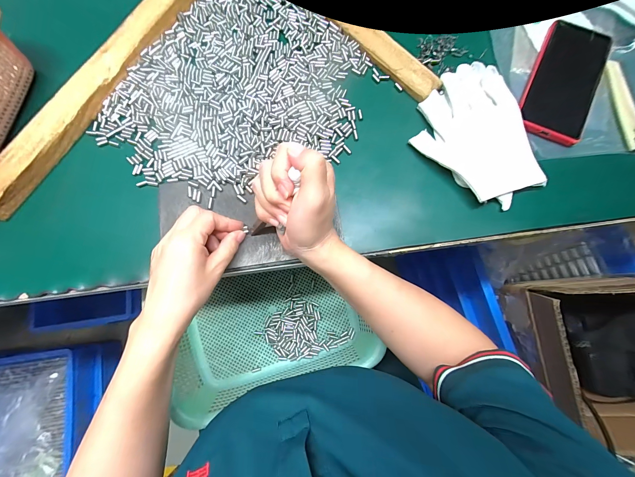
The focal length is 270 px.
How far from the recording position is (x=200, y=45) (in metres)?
0.371

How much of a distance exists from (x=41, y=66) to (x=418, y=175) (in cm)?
70.1

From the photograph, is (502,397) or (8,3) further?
(8,3)

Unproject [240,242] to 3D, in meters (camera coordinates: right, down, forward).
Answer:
(-0.085, 0.004, 0.300)

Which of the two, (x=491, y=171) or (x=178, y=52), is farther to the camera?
(x=178, y=52)

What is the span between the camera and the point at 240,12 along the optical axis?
38.0 cm

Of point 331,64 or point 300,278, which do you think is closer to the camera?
point 331,64

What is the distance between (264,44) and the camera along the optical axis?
369mm

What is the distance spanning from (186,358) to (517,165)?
0.494m

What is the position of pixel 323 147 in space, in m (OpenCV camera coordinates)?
(0.007, -0.111, 0.331)

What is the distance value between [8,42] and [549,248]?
2.903ft

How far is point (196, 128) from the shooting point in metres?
0.342

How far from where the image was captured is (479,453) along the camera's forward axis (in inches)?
6.59

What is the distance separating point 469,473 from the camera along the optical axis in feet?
0.519

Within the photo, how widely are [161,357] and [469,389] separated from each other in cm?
26.5

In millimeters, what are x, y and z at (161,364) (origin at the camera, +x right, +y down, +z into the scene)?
(-140, 113, 242)

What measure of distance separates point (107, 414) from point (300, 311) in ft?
0.831

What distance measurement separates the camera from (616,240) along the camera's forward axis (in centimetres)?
52.7

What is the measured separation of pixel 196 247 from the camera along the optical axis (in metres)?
0.251

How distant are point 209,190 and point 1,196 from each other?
0.230 meters

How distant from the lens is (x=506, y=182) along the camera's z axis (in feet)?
0.996

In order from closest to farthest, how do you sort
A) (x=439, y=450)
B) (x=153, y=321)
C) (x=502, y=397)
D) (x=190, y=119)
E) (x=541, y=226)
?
(x=439, y=450), (x=502, y=397), (x=153, y=321), (x=541, y=226), (x=190, y=119)

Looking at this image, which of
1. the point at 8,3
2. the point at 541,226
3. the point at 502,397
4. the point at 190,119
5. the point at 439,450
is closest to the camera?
the point at 439,450
